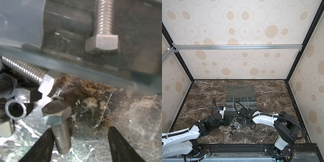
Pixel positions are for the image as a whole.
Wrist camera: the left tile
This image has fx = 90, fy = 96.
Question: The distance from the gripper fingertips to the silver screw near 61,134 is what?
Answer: The fingertips are 20 mm from the silver screw near 61,134.

